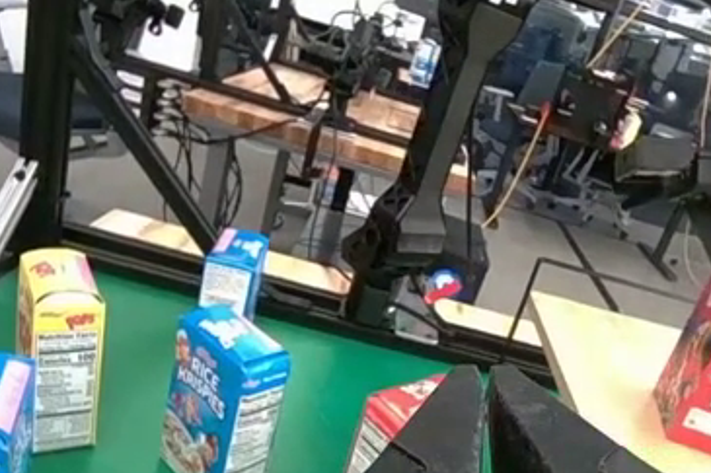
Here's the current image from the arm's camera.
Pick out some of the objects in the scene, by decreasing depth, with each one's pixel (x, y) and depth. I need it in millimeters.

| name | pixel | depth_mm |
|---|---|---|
| wooden workbench | [285, 267] | 813 |
| blue cereal box | [232, 275] | 522 |
| yellow cereal box | [61, 310] | 396 |

